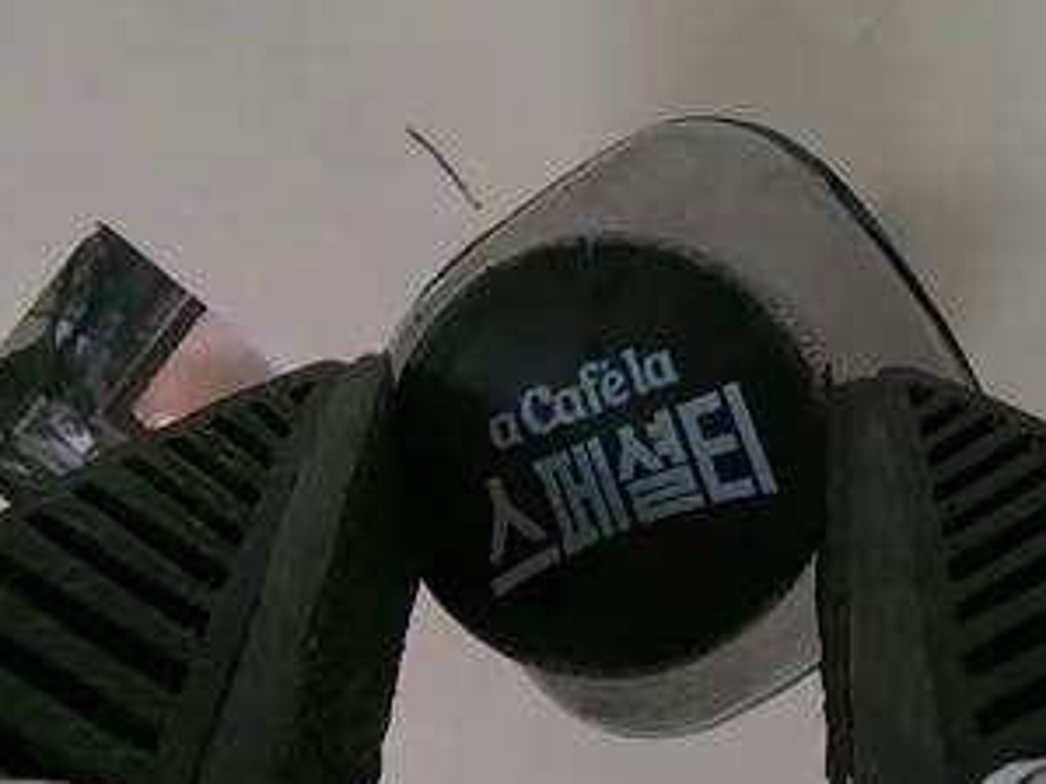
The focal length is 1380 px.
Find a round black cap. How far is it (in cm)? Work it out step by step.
Pixel: (610, 411)
Opposite edges: (610, 239), (610, 673)
Span in the image = 673 - 239 = 434 px
Real span ~ 3.6 cm
Distance = focal length * real span / span in the image = 1380 * 3.6 / 434 = 11.4 cm
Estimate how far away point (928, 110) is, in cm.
27.8
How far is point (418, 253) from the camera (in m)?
0.28
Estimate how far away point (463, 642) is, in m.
0.28
